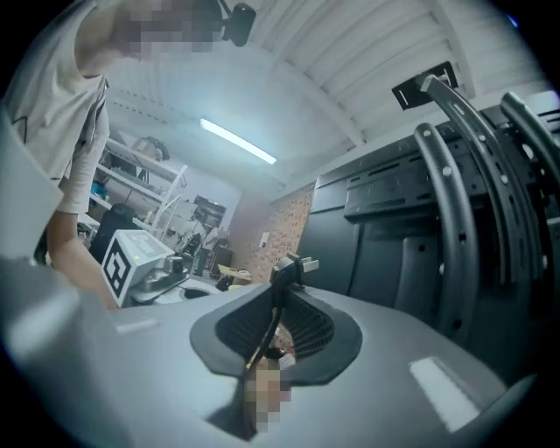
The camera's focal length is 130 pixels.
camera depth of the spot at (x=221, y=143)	2.0 metres
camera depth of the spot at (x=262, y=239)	2.5 metres
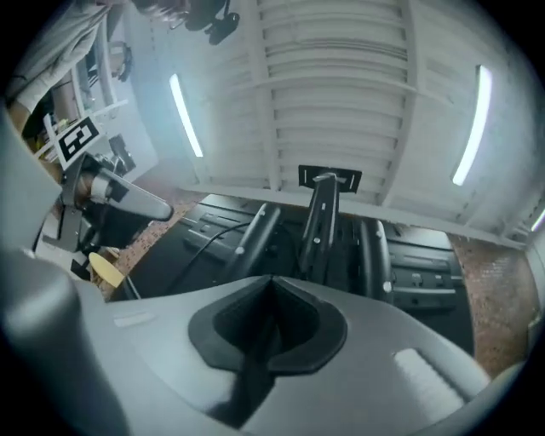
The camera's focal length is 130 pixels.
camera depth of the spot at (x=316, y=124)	1.1 metres
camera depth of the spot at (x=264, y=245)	0.2 metres
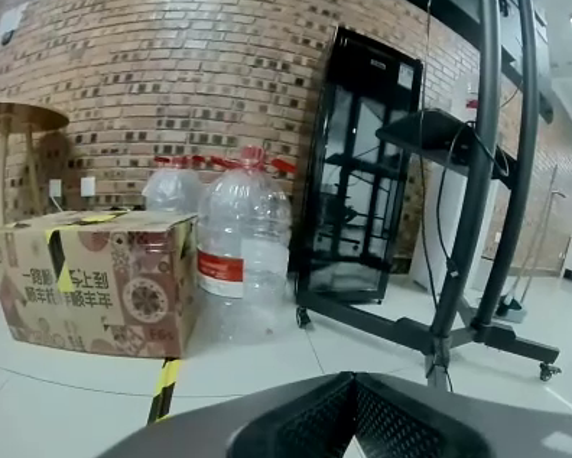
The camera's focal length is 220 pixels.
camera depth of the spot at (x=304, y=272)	0.8 metres
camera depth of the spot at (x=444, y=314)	0.4 metres
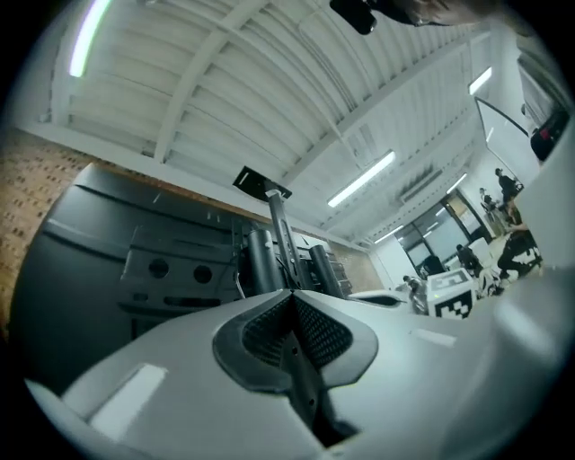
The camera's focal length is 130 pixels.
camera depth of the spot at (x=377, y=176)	2.1 metres
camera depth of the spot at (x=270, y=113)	1.1 metres
